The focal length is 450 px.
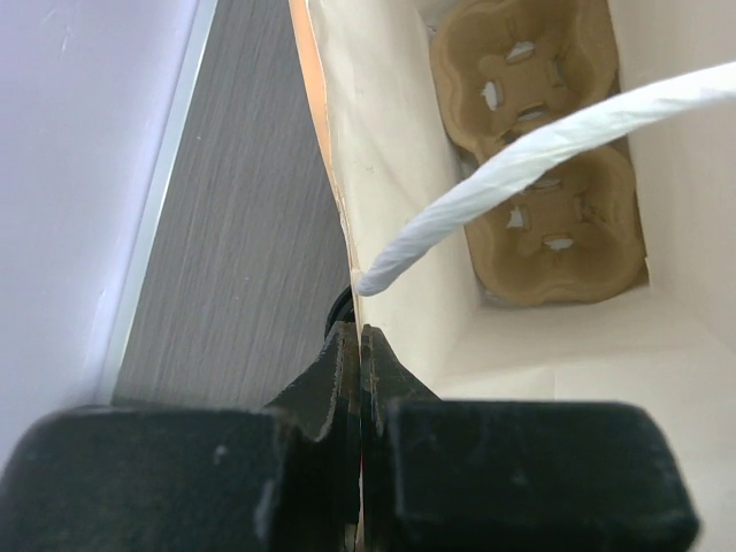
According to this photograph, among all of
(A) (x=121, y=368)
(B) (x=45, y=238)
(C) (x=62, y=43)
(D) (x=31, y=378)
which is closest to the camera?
(C) (x=62, y=43)

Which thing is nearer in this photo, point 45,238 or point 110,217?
point 45,238

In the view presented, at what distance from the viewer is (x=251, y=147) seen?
1.372ft

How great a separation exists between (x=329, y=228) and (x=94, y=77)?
239 millimetres

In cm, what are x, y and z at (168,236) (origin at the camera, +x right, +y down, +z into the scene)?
(-19.8, -4.2, 44.4)

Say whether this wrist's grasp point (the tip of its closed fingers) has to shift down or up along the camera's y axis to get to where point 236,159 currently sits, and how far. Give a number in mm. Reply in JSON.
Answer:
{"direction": "up", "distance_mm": 130}

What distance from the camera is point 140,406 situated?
451 mm

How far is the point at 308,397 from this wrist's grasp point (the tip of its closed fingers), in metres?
0.064

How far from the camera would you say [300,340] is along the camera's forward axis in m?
0.403

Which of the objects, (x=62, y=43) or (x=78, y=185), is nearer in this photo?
(x=62, y=43)

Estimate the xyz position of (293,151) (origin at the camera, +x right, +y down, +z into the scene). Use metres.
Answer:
(-0.068, -0.114, 0.406)

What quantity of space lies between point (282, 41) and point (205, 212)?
173mm

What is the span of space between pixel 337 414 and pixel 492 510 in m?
0.048

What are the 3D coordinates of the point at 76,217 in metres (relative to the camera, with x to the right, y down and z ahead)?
(-0.266, -0.055, 0.407)

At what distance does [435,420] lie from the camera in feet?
0.112

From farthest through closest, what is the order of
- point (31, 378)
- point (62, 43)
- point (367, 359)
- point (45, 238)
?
1. point (31, 378)
2. point (45, 238)
3. point (62, 43)
4. point (367, 359)

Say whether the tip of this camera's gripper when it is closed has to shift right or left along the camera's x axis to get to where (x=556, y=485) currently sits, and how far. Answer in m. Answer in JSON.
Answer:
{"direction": "right", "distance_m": 0.016}

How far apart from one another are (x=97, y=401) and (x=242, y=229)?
247 mm

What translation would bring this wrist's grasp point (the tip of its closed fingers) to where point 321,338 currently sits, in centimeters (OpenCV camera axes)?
(-3.8, 3.5, 24.8)

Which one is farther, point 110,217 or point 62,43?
point 110,217

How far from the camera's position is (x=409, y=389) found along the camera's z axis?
9.0cm

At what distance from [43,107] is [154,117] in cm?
10.7

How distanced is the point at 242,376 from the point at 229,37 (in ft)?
1.053

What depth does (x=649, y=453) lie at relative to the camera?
33 millimetres

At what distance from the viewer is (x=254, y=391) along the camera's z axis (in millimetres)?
415

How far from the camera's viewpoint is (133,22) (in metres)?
0.401

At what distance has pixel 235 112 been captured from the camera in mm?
424
